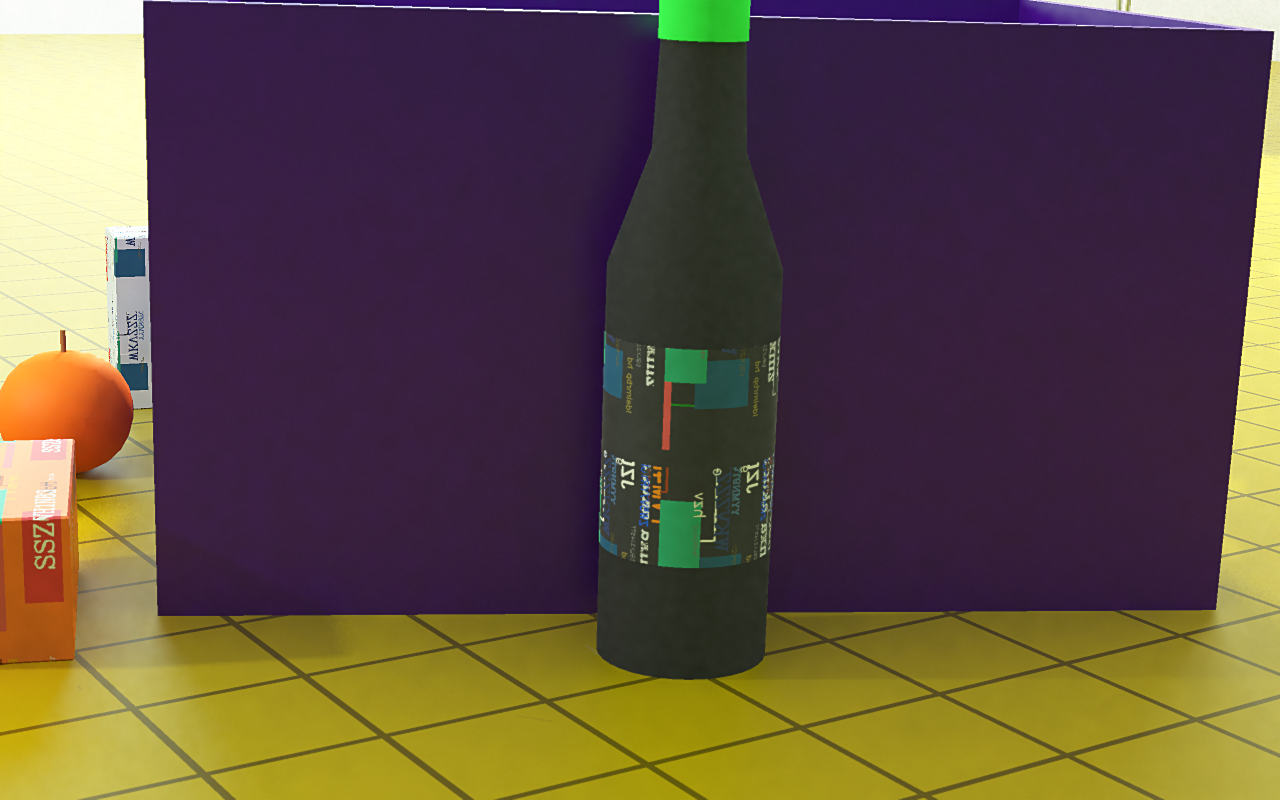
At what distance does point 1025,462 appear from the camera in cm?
75.8

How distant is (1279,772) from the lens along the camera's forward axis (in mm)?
629

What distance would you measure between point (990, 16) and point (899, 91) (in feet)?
1.029

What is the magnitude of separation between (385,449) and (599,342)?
86mm

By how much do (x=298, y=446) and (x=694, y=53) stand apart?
0.666ft

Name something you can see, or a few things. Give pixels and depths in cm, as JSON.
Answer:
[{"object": "bottle", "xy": [691, 374], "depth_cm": 66.6}]

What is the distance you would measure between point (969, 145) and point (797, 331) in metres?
0.091

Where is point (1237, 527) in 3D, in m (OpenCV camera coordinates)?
(0.263, 0.056, 0.892)

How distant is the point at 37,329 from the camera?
1227 millimetres

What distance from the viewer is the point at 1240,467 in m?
0.994

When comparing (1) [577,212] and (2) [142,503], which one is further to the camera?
(2) [142,503]

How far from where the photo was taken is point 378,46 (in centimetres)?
69.8

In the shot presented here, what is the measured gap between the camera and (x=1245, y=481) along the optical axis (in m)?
0.968

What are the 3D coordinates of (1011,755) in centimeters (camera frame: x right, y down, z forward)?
(11.7, 11.2, 63.6)

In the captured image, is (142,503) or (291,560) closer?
(291,560)

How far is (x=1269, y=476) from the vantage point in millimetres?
979

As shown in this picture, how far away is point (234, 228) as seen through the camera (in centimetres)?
70.7
